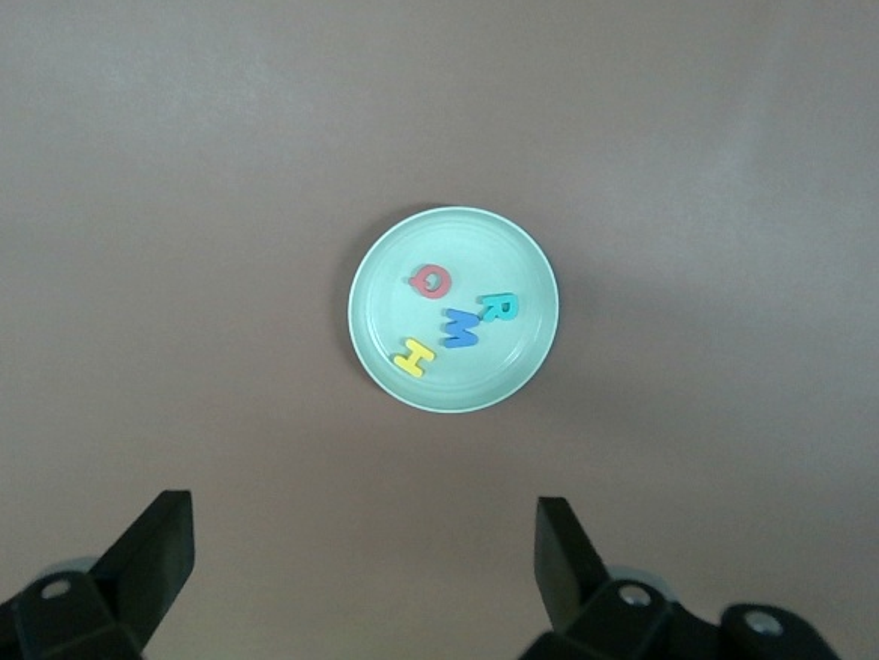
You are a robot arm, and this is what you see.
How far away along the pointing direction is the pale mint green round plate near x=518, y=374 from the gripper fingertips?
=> 0.41 m.
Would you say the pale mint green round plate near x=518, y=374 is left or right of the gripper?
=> Right.
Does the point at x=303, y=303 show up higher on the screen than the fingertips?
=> Yes.
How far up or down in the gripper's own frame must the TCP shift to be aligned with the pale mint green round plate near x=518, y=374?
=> 0.04 m down.
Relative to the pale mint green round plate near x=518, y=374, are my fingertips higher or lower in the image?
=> Lower.
